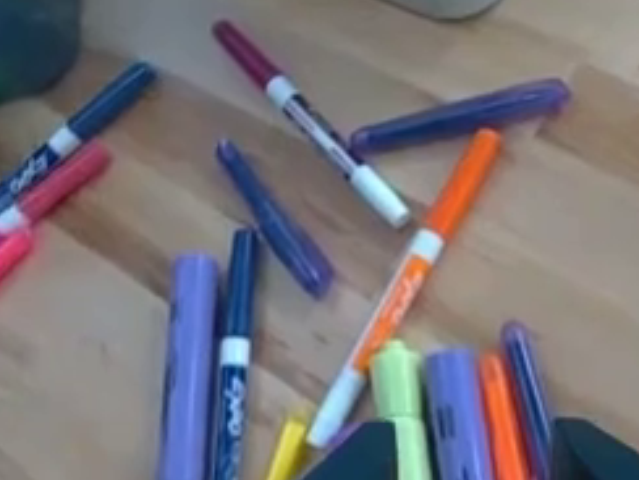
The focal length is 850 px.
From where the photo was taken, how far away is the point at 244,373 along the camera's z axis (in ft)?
1.06

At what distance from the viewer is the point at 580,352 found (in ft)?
0.95

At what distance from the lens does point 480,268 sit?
0.32 meters

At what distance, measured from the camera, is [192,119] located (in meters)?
0.39

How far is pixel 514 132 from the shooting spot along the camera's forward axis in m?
0.33

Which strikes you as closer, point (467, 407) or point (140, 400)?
point (467, 407)

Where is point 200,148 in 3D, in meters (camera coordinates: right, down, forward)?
(-0.051, -0.040, 0.384)

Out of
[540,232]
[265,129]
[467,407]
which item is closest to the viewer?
[467,407]

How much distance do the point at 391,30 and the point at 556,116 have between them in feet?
0.28

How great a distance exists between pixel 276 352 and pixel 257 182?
74 millimetres

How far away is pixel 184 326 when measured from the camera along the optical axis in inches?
13.00

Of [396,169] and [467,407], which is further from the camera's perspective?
[396,169]

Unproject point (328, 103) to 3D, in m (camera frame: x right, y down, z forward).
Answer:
(0.005, -0.058, 0.370)

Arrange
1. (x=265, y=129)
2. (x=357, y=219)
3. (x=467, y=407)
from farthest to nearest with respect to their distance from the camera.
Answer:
(x=265, y=129) → (x=357, y=219) → (x=467, y=407)

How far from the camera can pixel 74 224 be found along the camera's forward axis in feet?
1.28

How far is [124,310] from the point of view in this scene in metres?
0.36

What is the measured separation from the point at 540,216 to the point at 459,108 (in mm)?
55

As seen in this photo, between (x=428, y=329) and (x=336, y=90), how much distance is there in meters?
0.12

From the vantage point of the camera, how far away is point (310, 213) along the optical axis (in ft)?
1.15

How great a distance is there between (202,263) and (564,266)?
140 mm

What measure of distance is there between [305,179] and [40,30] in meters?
0.15

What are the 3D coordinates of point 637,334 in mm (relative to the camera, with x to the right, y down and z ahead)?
(111, 32, 286)

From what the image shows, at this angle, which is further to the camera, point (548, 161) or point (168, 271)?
point (168, 271)
